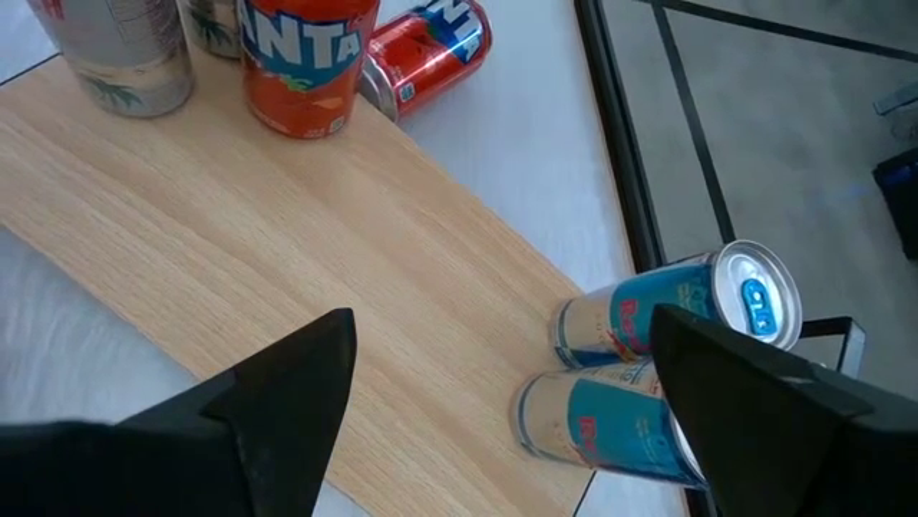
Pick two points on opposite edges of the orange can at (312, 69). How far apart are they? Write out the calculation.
Real size ≈ 6.0 cm
Opposite edges: (245, 69), (360, 69)
Size in pixels = 360 - 245 = 115 px
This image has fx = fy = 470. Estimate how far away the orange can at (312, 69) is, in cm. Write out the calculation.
Depth = focal length * real size / size in pixels = 470 * 6.0 / 115 = 24.5 cm
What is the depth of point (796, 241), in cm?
186.8
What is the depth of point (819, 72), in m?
2.310
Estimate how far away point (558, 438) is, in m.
0.246
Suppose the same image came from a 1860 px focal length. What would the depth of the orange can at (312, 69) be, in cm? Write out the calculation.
Depth = focal length * real size / size in pixels = 1860 * 6.0 / 115 = 97.0 cm
